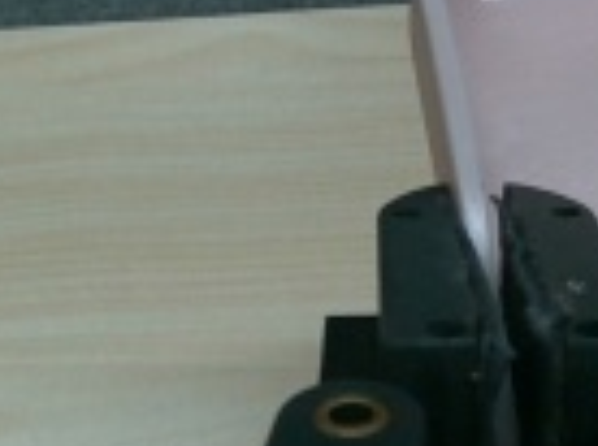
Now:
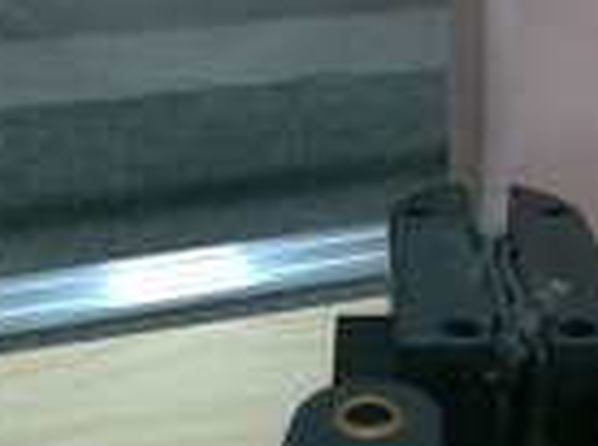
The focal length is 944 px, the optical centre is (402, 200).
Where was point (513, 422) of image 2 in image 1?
on the gripper
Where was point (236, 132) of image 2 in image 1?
out of view
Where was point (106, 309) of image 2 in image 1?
out of view
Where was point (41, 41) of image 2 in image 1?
out of view
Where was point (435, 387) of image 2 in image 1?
on the gripper
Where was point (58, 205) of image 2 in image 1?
out of view
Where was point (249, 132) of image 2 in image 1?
out of view
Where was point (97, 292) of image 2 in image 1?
out of view
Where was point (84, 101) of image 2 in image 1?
out of view
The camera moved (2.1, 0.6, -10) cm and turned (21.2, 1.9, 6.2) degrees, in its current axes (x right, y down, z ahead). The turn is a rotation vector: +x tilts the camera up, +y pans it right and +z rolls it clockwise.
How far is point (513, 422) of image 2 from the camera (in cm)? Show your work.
Same point in image 1: it moves with the camera, so can't triangulate
Depth ~ 8.4 cm
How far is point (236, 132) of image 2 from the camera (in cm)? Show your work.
Same point in image 1: out of view, so can't triangulate
Depth ~ 147.7 cm
